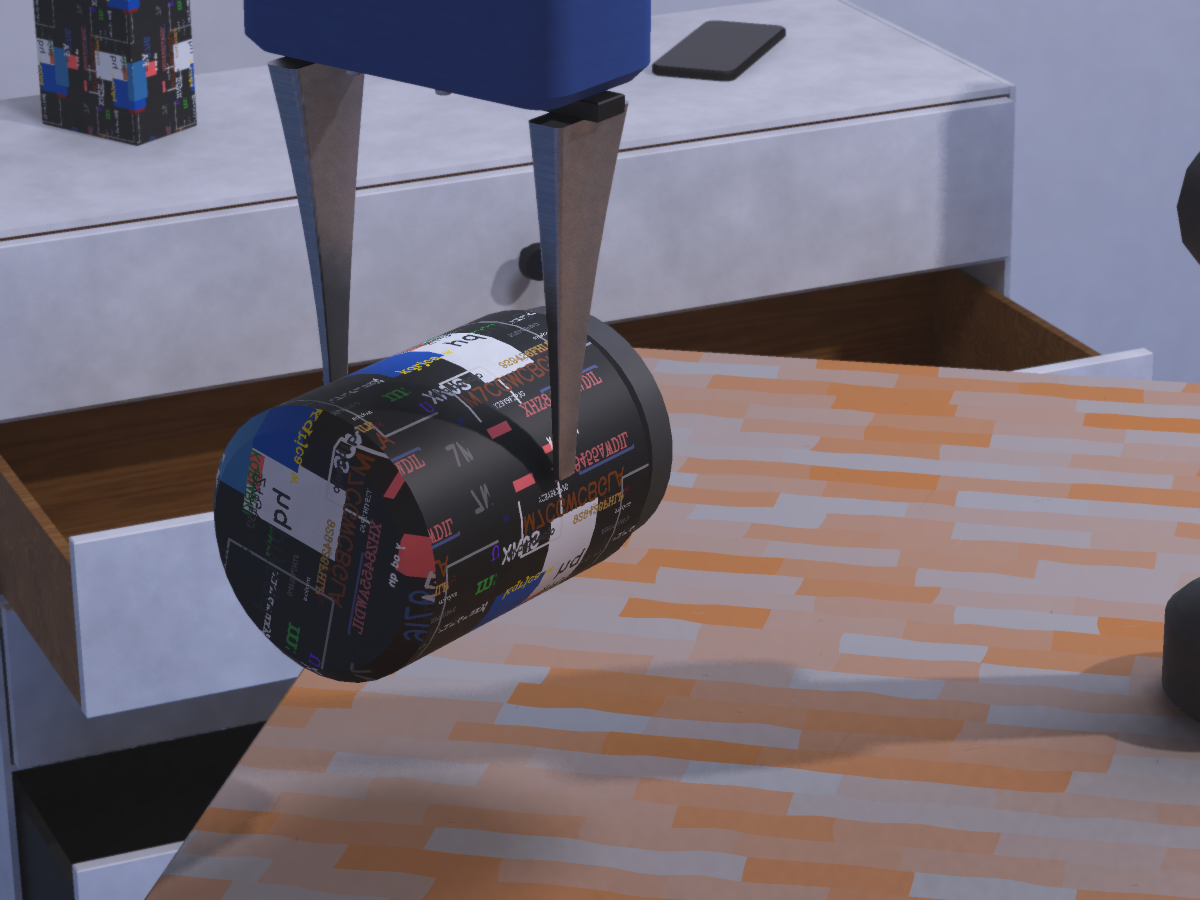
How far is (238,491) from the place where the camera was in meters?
1.082

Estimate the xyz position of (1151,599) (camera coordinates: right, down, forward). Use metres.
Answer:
(0.205, 0.056, 1.337)

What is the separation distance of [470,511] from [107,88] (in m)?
1.578

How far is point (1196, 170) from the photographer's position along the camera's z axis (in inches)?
47.40

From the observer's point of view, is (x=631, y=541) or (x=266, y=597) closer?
(x=266, y=597)

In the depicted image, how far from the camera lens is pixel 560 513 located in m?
1.097

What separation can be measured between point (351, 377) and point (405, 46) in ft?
0.358

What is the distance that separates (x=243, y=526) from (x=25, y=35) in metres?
2.013

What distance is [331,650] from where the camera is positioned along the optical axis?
3.538ft

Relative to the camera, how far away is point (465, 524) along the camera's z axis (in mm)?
1061

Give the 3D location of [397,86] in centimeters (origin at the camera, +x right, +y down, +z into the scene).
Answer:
(-15.3, -27.5, 271.7)

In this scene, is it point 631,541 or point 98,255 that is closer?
point 631,541

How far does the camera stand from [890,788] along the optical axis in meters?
1.199

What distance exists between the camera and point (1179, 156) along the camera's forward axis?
3.547m

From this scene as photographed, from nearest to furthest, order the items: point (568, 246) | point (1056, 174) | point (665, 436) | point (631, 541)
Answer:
point (568, 246), point (665, 436), point (631, 541), point (1056, 174)

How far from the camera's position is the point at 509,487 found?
1.077m

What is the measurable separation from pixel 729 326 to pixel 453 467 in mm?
1715
